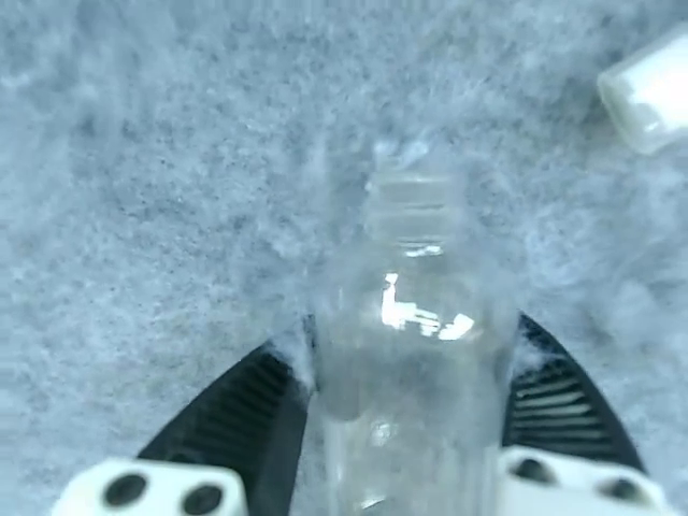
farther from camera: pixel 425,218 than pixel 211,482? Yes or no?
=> Yes.
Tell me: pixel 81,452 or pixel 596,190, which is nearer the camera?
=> pixel 596,190
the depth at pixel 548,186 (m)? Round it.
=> 0.11
